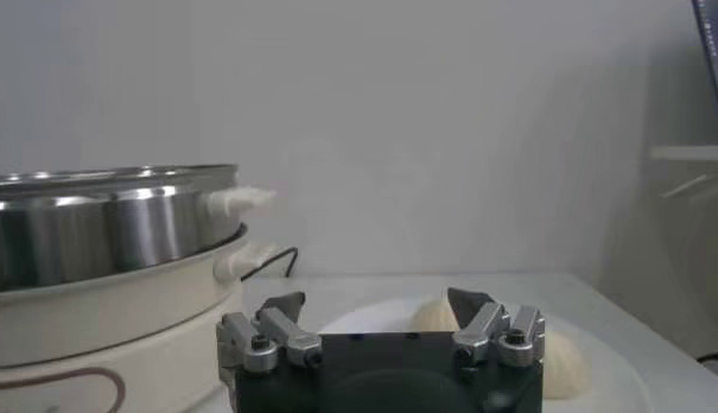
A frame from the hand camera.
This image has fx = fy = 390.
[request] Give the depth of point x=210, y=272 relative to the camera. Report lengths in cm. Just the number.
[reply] 36.1
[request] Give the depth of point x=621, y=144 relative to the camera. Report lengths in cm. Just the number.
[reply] 65.4
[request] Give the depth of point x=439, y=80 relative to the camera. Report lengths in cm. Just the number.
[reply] 65.4
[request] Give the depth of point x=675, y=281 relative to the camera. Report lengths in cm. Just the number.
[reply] 68.6
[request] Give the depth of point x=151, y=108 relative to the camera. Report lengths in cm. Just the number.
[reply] 70.3
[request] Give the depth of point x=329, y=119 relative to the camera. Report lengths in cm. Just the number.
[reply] 67.7
